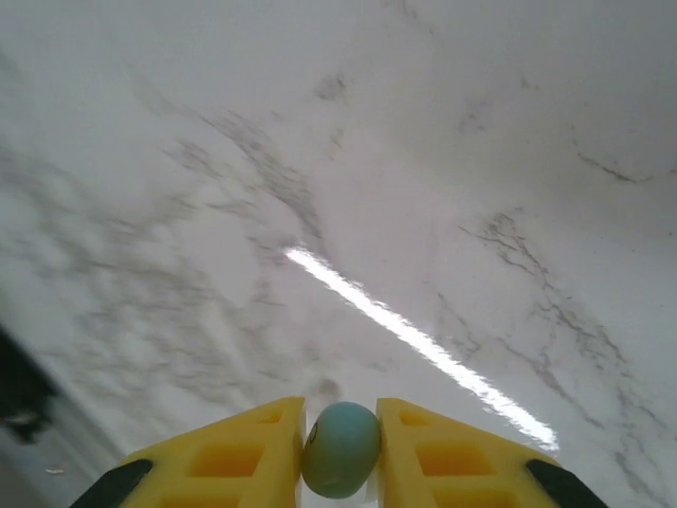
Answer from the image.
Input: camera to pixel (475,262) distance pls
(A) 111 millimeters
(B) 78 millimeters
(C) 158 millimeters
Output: (C)
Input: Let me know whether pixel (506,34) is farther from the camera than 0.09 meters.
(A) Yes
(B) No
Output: (A)
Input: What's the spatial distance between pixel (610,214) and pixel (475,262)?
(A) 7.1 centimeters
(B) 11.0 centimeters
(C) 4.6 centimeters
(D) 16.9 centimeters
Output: (C)
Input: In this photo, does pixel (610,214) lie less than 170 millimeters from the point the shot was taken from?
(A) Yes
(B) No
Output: (A)
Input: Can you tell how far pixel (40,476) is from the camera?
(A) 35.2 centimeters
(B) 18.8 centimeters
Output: (A)
